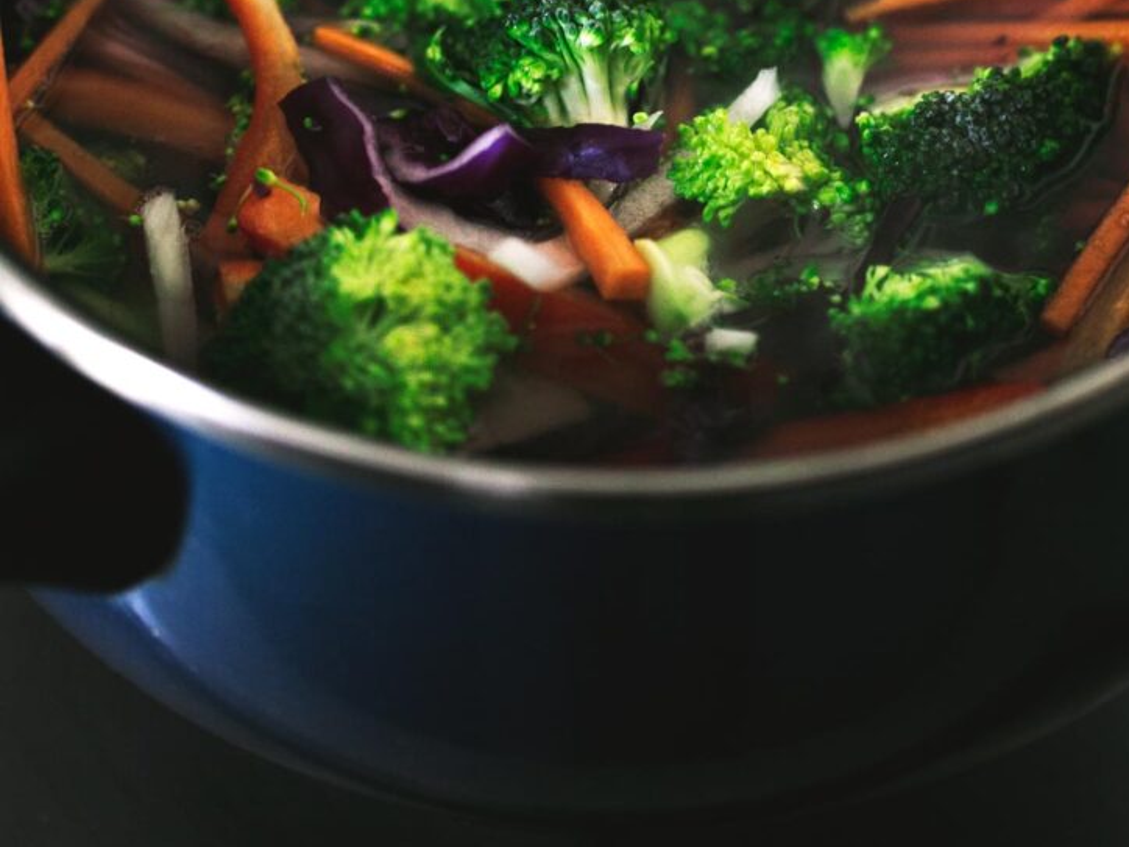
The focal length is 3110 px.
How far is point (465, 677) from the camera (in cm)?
41.3
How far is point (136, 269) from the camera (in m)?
0.48
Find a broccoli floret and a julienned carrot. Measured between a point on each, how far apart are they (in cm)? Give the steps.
Broccoli floret: pixel (367, 334), depth ≈ 43.3 cm
Julienned carrot: pixel (268, 91), depth ≈ 49.9 cm
Offset across the image ≈ 3.9 cm
Depth offset = 49.9 - 43.3 = 6.6 cm
Straight-line distance = sqrt(offset across the image^2 + depth offset^2) = sqrt(3.9^2 + 6.6^2) = 7.7 cm
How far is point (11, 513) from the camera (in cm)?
40.4
